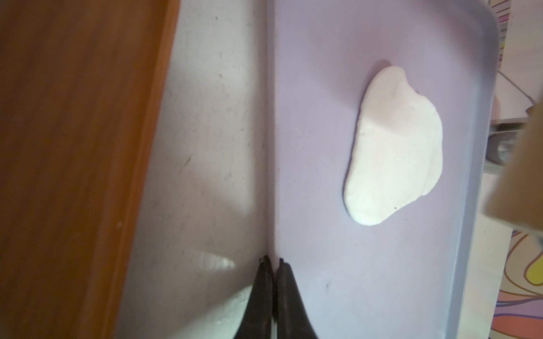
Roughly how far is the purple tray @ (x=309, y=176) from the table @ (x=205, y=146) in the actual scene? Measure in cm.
5.4cm

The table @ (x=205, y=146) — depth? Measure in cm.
7.7cm

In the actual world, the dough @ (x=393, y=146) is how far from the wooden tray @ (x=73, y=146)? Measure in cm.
15.7cm

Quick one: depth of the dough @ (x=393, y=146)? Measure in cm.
12.7cm

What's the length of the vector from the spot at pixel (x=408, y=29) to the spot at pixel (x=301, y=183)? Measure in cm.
12.4cm

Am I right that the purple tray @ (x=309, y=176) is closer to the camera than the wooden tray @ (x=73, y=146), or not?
no

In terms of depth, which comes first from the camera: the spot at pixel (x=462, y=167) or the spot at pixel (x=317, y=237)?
the spot at pixel (x=317, y=237)

